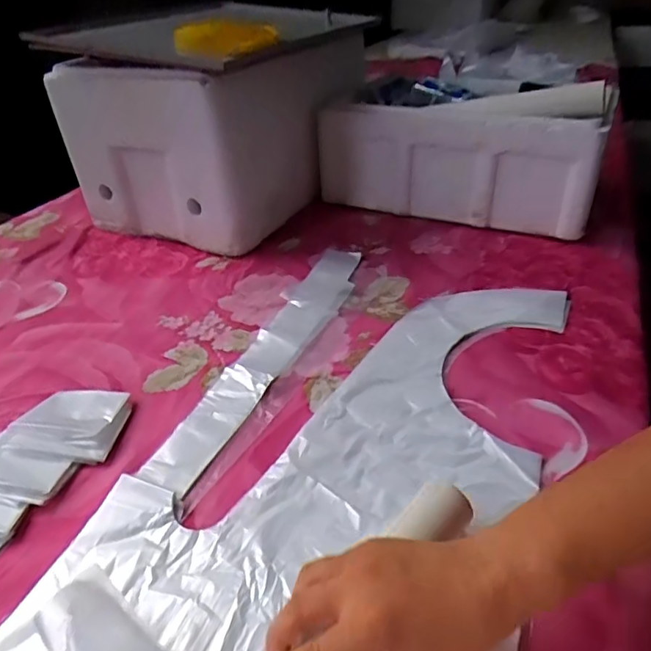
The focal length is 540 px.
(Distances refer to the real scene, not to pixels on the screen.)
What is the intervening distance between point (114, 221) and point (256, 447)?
477mm

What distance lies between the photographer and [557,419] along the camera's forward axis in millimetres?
467

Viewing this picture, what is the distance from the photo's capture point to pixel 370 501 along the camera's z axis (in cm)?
41.0

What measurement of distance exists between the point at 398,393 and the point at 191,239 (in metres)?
0.39

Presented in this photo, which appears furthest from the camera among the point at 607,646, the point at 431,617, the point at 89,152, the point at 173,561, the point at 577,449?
the point at 89,152

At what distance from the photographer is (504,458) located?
16.88 inches

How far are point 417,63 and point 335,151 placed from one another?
126.4cm

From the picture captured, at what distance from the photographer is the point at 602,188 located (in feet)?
3.03

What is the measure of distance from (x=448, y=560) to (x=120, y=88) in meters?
0.61

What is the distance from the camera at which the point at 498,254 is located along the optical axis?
708 mm

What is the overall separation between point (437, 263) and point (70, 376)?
0.45 metres

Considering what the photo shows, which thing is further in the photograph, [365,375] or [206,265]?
[206,265]

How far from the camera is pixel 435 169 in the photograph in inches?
29.17

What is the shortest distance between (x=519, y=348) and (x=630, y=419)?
0.409 feet

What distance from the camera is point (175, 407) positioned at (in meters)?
0.51

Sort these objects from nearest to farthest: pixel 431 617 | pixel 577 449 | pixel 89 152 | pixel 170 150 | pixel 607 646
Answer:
1. pixel 431 617
2. pixel 607 646
3. pixel 577 449
4. pixel 170 150
5. pixel 89 152

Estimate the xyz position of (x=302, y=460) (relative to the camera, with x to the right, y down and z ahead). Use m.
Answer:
(-0.019, 0.111, 0.441)

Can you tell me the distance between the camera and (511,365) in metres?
0.53

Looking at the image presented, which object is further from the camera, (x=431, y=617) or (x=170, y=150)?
(x=170, y=150)

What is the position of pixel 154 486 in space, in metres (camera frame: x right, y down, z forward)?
(-0.133, 0.125, 0.419)

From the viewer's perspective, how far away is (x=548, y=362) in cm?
53.0

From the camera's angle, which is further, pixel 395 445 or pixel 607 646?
pixel 395 445

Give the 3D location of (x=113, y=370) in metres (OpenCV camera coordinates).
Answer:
(-0.216, 0.046, 0.551)
